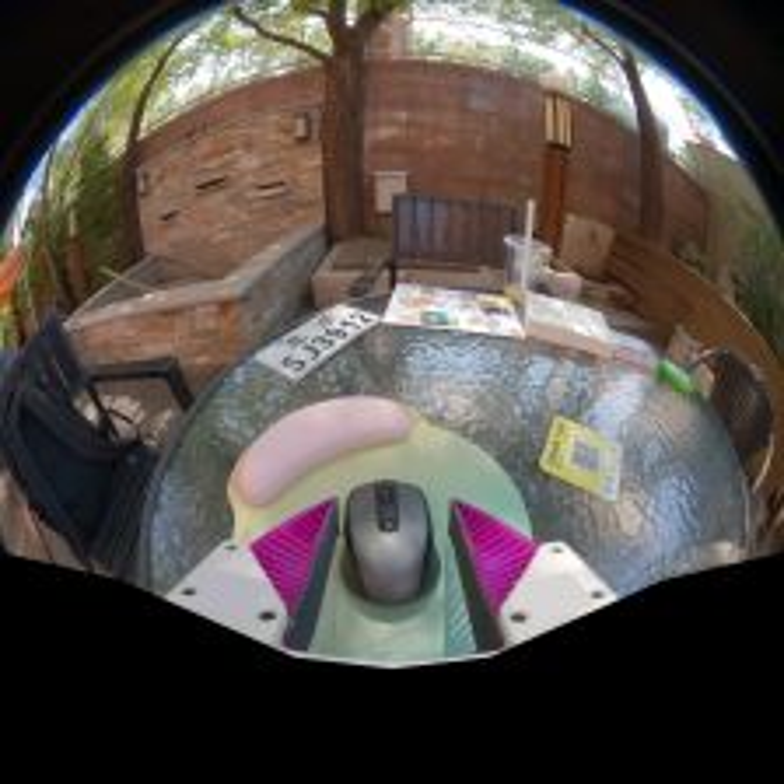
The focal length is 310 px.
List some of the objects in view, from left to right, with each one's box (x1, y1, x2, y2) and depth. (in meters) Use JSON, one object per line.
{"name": "green mouse pad", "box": [228, 406, 532, 662], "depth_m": 0.250}
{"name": "white license plate", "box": [256, 304, 382, 382], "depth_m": 0.378}
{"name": "gray computer mouse", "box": [343, 480, 430, 606], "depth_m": 0.168}
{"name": "brown wooden bench", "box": [350, 196, 518, 298], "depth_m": 1.019}
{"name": "white box", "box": [374, 172, 410, 214], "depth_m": 2.507}
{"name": "sticker sheet", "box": [385, 284, 525, 340], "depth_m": 0.481}
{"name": "clear plastic cup", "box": [504, 234, 553, 301], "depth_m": 0.479}
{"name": "white box", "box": [525, 290, 616, 357], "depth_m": 0.411}
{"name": "yellow QR code card", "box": [539, 416, 623, 500], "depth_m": 0.261}

